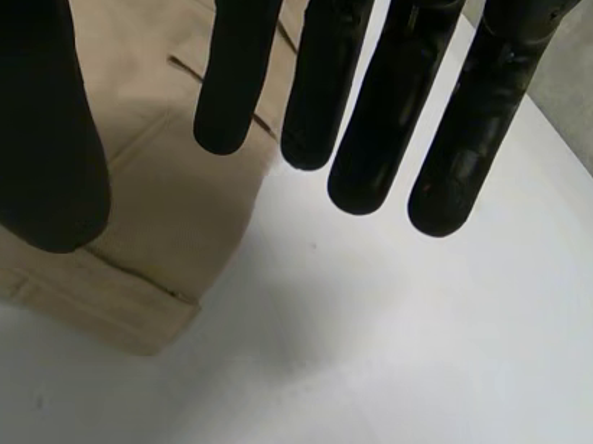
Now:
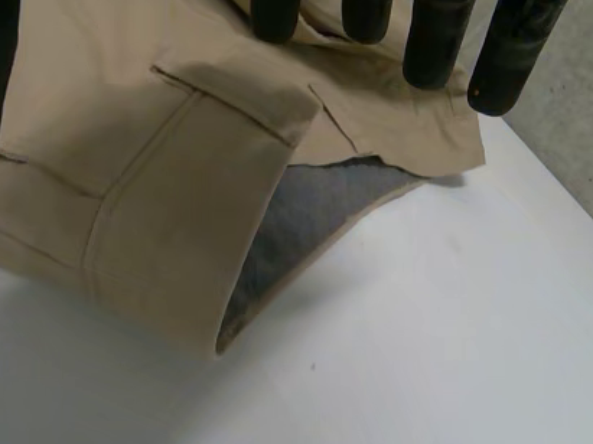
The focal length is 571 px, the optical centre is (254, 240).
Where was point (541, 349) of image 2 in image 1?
[552, 310]
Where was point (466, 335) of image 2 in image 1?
[475, 273]
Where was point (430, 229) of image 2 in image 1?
hidden
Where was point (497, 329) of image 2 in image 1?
[507, 279]
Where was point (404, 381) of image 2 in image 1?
[403, 285]
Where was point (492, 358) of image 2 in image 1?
[498, 299]
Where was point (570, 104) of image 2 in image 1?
out of view
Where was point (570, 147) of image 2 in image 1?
out of view
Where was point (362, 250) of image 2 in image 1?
hidden
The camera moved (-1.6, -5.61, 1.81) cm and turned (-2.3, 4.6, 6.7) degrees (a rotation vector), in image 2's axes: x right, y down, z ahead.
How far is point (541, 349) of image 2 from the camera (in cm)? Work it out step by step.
In image 1: (552, 310)
Lens distortion: small
With the camera's turn undone = (552, 310) rotated by (2.3, -4.6, -6.7) degrees = (500, 254)
Disparity in y = 254 - 349 = -95 px
Pixels from centre = 254 - 240 = 14 px
Depth = (focal length * move down - pixels from centre * move ahead) / disparity = (571 * (-5.61) - 14 * 1.81) / (-95) = (-3203.31 - 25.34) / (-95) = -3228.65 / (-95) = 34.0 cm
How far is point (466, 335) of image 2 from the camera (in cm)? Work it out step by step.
In image 1: (475, 273)
Lens distortion: small
With the camera's turn undone = (475, 273) rotated by (2.3, -4.6, -6.7) degrees = (425, 227)
Disparity in y = 227 - 335 = -108 px
Pixels from centre = 227 - 240 = -13 px
Depth = (focal length * move down - pixels from centre * move ahead) / disparity = (571 * (-5.61) - (-13) * 1.81) / (-108) = (-3203.31 - (-23.53)) / (-108) = -3179.78 / (-108) = 29.4 cm
